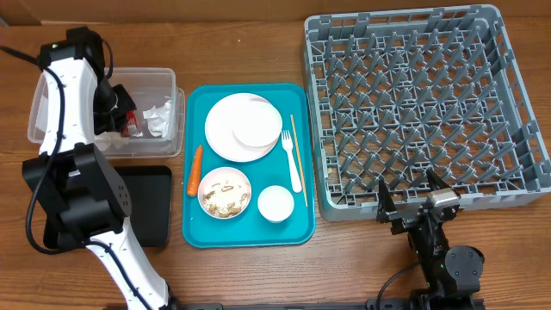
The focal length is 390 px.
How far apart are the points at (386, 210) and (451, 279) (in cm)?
15.1
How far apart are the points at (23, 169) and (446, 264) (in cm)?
59.5
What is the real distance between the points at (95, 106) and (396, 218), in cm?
58.2
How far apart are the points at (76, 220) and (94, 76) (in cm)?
23.4
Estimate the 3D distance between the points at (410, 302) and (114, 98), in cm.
66.2
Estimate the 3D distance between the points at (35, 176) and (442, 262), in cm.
58.0
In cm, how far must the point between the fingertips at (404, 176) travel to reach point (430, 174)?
4.9
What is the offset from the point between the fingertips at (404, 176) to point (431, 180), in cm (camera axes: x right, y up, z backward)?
5.2, -0.8, 0.1
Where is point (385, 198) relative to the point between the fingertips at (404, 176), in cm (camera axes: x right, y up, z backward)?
-4.7, -3.8, 3.9
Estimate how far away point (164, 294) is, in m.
0.681
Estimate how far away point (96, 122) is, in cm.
76.3
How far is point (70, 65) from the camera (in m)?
0.585
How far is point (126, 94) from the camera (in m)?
0.793
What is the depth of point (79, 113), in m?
0.541
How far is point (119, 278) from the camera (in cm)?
60.5
